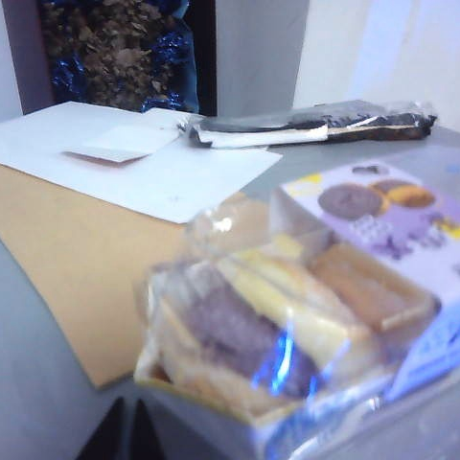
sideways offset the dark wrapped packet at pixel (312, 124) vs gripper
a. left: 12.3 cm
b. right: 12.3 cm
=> b. right: 12.3 cm
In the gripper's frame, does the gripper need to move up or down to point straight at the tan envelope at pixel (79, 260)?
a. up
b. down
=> b. down
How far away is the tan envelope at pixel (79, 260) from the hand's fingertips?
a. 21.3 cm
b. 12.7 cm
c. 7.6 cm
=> b. 12.7 cm
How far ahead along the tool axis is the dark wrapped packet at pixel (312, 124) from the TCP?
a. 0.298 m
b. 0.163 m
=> a. 0.298 m
